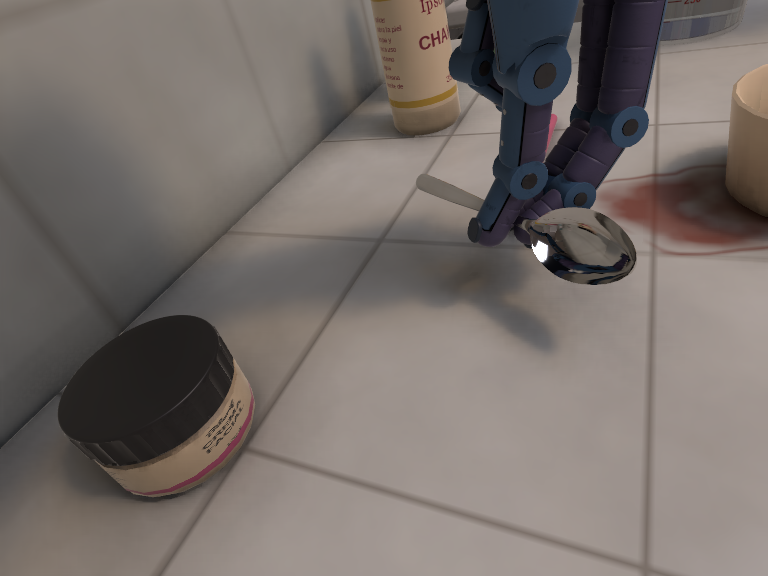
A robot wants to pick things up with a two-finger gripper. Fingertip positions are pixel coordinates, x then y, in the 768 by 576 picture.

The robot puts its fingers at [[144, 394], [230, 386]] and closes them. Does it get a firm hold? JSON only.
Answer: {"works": false, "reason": "too_narrow"}

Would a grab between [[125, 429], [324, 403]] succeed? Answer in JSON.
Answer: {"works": false, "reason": "finger_hits_object"}

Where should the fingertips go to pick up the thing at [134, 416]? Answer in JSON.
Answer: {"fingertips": [[79, 493], [259, 354]]}

